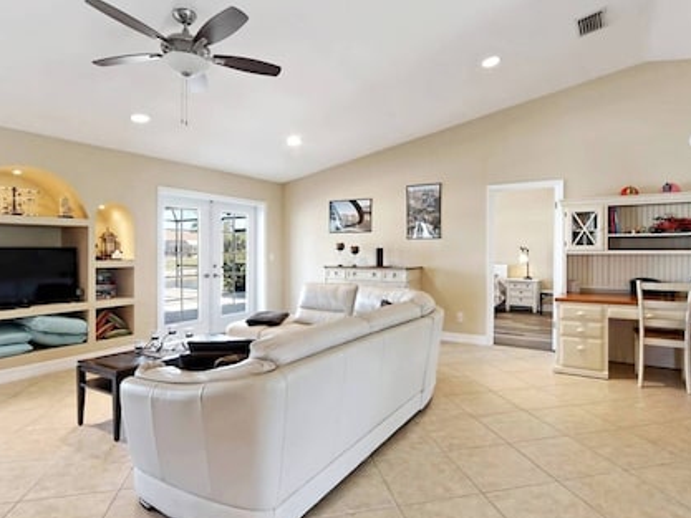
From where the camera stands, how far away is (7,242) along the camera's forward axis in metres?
4.74

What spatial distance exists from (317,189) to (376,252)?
1.56 meters

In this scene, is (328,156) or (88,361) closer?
(88,361)

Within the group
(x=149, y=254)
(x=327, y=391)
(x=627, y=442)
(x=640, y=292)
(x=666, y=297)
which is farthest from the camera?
(x=149, y=254)

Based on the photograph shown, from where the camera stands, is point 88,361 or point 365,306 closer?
point 88,361

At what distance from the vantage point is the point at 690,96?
4516mm

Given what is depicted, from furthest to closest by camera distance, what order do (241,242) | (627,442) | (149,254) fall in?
(241,242) > (149,254) > (627,442)

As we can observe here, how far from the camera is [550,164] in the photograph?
530 centimetres

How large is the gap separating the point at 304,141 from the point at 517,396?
3778mm

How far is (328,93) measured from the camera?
433 cm

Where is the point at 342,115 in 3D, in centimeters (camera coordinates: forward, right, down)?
(494, -3, -162)

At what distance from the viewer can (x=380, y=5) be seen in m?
3.00

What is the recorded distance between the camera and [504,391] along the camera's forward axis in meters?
4.07

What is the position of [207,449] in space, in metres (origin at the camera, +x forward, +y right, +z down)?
(1.95, -0.57, 0.79)

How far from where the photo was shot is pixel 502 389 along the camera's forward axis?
412cm

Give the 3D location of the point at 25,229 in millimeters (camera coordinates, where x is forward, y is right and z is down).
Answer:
(4861, -3397, -329)

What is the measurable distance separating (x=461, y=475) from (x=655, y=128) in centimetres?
430

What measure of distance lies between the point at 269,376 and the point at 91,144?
428cm

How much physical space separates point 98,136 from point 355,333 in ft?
12.7

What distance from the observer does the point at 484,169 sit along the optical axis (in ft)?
18.9

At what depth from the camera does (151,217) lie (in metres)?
5.57

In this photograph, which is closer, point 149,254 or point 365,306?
point 365,306

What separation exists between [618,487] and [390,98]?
3814 millimetres
